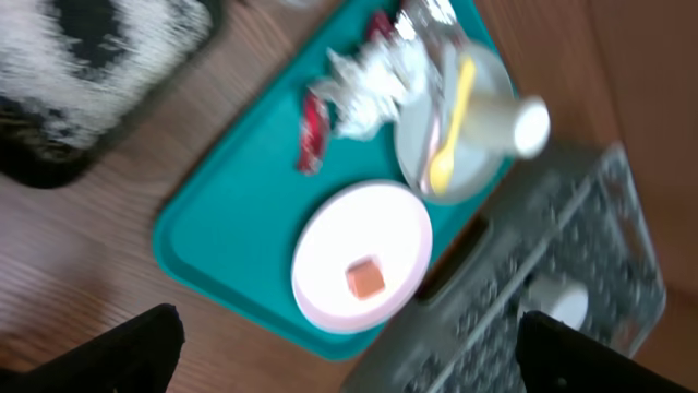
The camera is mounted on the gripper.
From the camera, how far is the point at (192, 48)? Measure in mm. Answer in JSON. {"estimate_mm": 285}
From the camera, how far is the point at (494, 91)? Measure in mm. Answer in JSON. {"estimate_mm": 440}
Of the point at (47, 322) and the point at (532, 252), which sits deeper in the scene? Answer in JSON. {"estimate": "point at (532, 252)"}
Tell me the distance from the viewpoint to the point at (430, 61). Measure in mm. Answer in JSON. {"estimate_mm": 368}
Measure how far the point at (430, 61) and the point at (494, 91) are from each other. Measure in mm. Answer in JSON. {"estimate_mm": 121}
Checking: how far is the point at (67, 271) from my camera right now? Measure in mm. Answer in JSON. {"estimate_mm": 290}
Check whether the distance from the camera to the point at (358, 108) is below 150mm. Answer in JSON. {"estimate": false}
Measure the point at (192, 48) to the point at (47, 322), straight line. Measure in mm. Answer in JSON. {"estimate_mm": 259}
